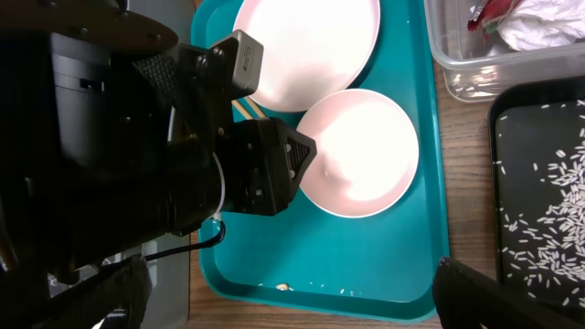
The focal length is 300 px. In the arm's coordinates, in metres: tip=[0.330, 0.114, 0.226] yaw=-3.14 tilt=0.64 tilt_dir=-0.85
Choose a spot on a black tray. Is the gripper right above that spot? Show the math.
Black tray: at (539, 131)
Where the gripper would land: (386, 209)
Error right in the image ≈ 0.122 m
Error up in the image ≈ 0.070 m
Image right, in the arm's axes = (cos(yaw), sin(yaw)) = (cos(-3.14), sin(-3.14)) = (-1.000, -0.002)
Image up, in the arm's axes = (-sin(yaw), cos(yaw)) = (0.002, -1.000)
Move = error right * image right + error up * image up = 0.122 * (-1.000, -0.002) + 0.070 * (0.002, -1.000) = (-0.122, -0.070) m
Target = tip + move = (0.330, 0.114) + (-0.122, -0.070) = (0.208, 0.044) m
Length of the move = sqrt((-0.122)^2 + (-0.070)^2) = 0.141 m
Lined up (within 0.02 m)? 0.141 >= 0.02, so no
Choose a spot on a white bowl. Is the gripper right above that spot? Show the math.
White bowl: at (358, 177)
Where the gripper would land: (386, 209)
Error right in the image ≈ -0.032 m
Error up in the image ≈ 0.029 m
Image right, in the arm's axes = (cos(yaw), sin(yaw)) = (cos(-3.14), sin(-3.14)) = (-1.000, -0.002)
Image up, in the arm's axes = (-sin(yaw), cos(yaw)) = (0.002, -1.000)
Move = error right * image right + error up * image up = -0.032 * (-1.000, -0.002) + 0.029 * (0.002, -1.000) = (0.032, -0.029) m
Target = tip + move = (0.330, 0.114) + (0.032, -0.029) = (0.362, 0.085) m
Length of the move = sqrt(0.032^2 + (-0.029)^2) = 0.043 m
Lined up (within 0.02 m)? 0.043 >= 0.02, so no
